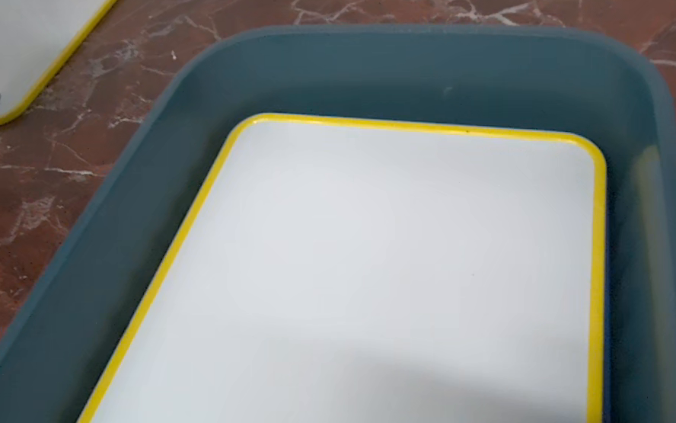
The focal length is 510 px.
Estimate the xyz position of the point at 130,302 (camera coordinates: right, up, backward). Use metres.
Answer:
(-0.103, -0.043, -0.262)

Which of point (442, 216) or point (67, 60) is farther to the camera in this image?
point (67, 60)

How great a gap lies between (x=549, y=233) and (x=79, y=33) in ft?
1.468

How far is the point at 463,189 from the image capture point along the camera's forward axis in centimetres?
25.4

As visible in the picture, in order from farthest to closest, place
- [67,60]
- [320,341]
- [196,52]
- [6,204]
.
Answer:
1. [67,60]
2. [196,52]
3. [6,204]
4. [320,341]

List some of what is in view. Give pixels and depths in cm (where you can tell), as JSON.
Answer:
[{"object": "box wall", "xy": [414, 45]}, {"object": "board", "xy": [368, 331], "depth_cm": 22.6}]

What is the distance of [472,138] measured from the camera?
27.1cm

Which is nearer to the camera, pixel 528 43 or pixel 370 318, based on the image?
pixel 370 318

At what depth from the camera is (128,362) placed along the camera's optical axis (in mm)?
240

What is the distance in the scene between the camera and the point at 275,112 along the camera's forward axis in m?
0.330

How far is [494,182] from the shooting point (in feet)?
0.828

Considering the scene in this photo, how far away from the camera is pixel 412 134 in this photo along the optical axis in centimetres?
28.2

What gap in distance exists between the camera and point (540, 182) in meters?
0.246

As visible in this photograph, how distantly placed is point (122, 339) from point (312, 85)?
16.7cm

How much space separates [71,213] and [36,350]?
0.154m

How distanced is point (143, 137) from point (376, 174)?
0.120 m

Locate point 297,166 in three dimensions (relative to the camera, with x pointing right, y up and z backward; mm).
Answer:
(-22, 22, -287)

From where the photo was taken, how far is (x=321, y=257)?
0.824ft
